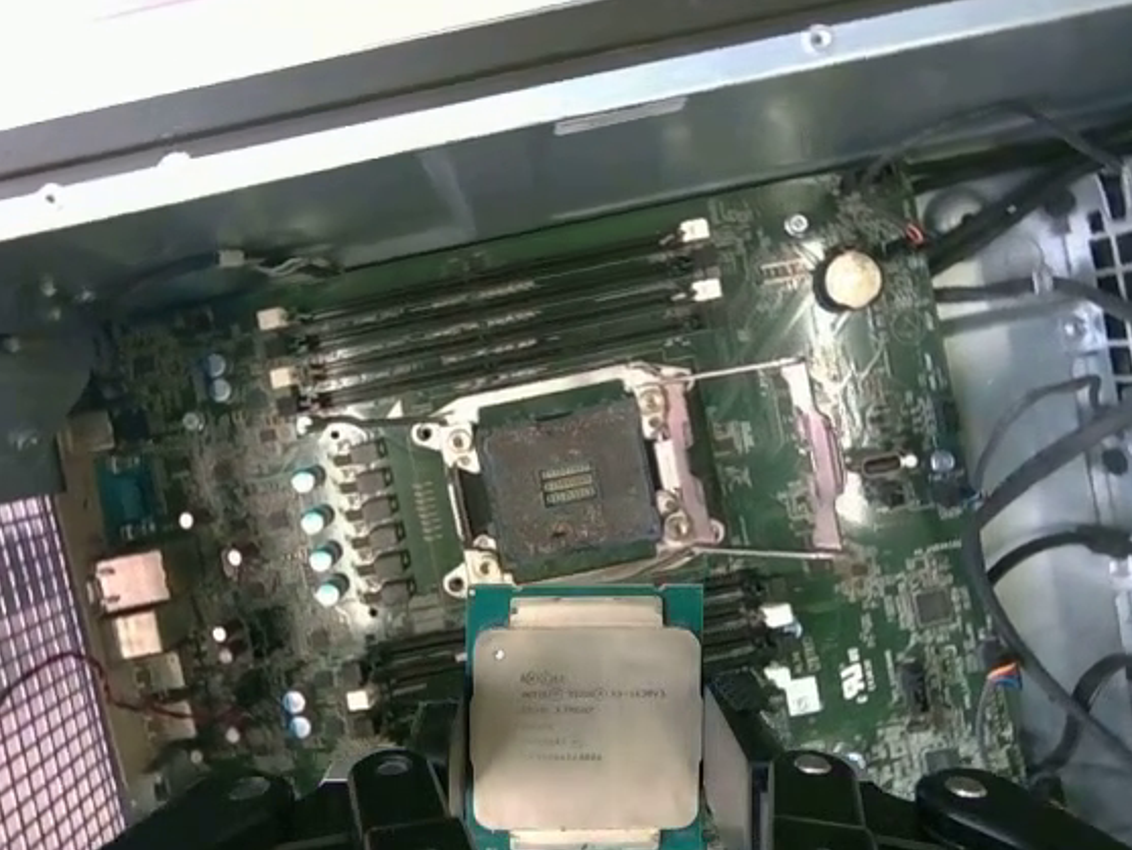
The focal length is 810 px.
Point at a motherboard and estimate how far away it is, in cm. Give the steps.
Location: (696, 391)
Edge pixels: (99, 614), (961, 468)
Apparent span = √((961 − 99)² + (614 − 468)²) = 874 px
Real span ≈ 30.7 cm
Distance from the camera = focal length × real span / apparent span = 810 × 30.7 / 874 = 28.5 cm
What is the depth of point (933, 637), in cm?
29.5
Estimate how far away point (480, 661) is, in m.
0.150
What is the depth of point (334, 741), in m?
0.296
